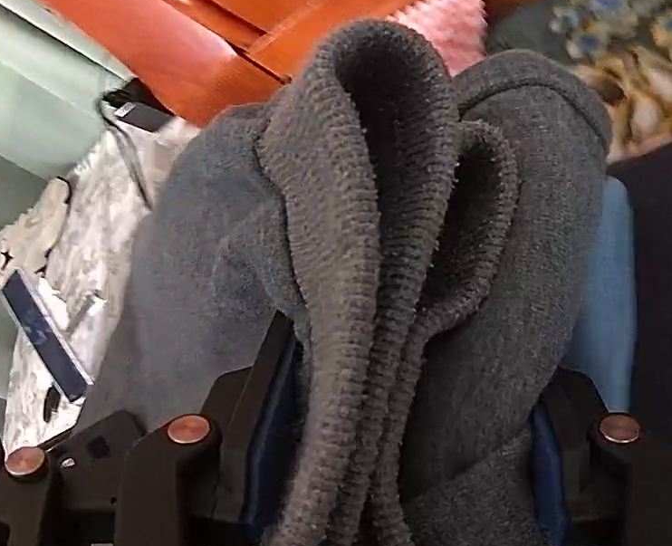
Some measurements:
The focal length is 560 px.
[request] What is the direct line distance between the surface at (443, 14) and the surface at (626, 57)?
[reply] 16 cm.
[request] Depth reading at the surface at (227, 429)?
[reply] 9 cm.
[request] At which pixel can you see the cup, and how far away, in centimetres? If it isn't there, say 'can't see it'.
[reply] can't see it
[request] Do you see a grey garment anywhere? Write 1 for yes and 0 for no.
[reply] 1
